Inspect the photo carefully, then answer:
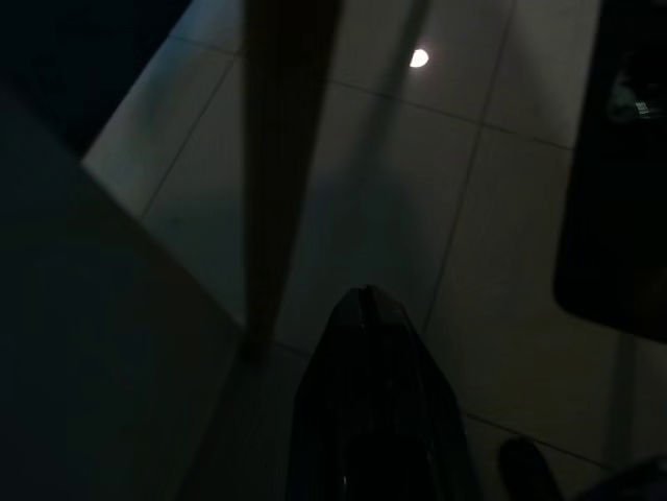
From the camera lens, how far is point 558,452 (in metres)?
0.69

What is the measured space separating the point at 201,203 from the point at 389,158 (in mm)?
398

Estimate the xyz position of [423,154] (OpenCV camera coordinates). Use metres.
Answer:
(0.190, -0.205, 0.882)

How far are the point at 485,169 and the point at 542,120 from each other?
0.608ft

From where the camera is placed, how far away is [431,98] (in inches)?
36.53

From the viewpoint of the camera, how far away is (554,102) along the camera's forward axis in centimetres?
92.1

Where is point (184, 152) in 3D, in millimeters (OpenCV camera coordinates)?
(-315, -210, 882)

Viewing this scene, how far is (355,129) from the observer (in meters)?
0.90

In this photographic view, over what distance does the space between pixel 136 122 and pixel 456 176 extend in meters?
0.70

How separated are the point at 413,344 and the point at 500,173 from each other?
873 mm

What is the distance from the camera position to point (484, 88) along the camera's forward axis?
36.87 inches

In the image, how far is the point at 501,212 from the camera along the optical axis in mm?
840

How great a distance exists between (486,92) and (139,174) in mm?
778

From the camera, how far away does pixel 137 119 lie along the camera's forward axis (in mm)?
908

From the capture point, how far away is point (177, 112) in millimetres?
915

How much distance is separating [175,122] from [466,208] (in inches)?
25.44

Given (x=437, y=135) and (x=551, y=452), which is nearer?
(x=551, y=452)

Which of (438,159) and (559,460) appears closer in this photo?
(559,460)

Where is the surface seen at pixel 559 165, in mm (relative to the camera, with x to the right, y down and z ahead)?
(475, -182, 871)

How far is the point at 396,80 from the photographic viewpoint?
0.94m
